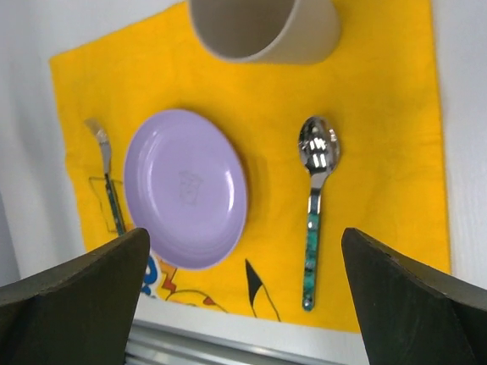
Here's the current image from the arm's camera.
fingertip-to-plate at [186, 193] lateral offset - Left by 3 inches
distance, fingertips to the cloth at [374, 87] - 9 inches
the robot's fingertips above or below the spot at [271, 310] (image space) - Above
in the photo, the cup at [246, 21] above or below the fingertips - Above
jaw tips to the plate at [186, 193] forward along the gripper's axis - 7 inches
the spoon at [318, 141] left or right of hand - Right
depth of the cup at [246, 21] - 11 inches
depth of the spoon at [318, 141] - 12 inches
